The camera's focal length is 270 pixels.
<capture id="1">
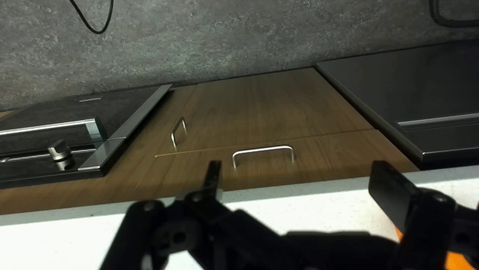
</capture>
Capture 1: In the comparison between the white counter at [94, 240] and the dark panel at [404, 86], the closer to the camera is the white counter.
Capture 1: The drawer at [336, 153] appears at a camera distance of forty-seven centimetres.
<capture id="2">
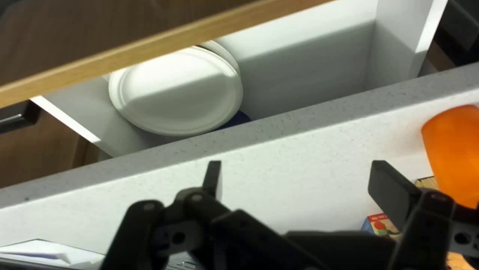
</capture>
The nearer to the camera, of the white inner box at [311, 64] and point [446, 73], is point [446, 73].
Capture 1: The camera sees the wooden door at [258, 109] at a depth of seventy-two centimetres.
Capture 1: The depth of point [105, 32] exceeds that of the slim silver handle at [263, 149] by sixty-six centimetres.
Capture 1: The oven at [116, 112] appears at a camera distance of eighty centimetres.
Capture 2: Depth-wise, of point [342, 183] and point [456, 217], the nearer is point [456, 217].
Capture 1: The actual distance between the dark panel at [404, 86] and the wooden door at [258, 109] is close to thirty-seven centimetres.
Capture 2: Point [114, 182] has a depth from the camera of twenty-nine centimetres.
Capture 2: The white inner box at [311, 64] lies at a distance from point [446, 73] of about seventeen centimetres.
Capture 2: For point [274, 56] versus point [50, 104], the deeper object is point [274, 56].
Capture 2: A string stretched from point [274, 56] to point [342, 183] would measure twenty centimetres.
